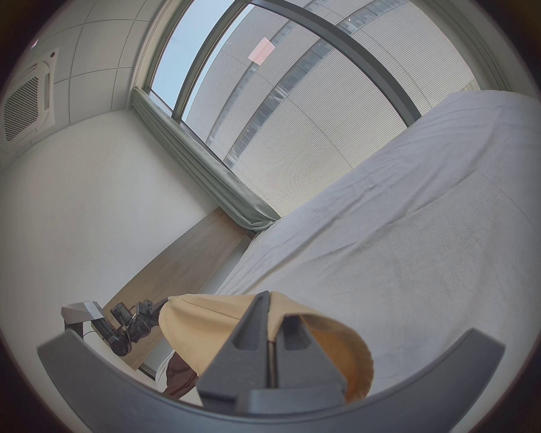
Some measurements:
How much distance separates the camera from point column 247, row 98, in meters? I'd estimate 0.967 m.
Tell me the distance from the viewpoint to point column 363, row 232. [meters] Its depth is about 0.353 m.
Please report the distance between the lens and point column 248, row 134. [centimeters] Roughly 112.2 cm from the viewpoint.
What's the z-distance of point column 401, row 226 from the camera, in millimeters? It's about 259 mm away.
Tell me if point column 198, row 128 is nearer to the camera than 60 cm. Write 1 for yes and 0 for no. 0
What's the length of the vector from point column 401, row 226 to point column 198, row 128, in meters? Just about 1.721 m.
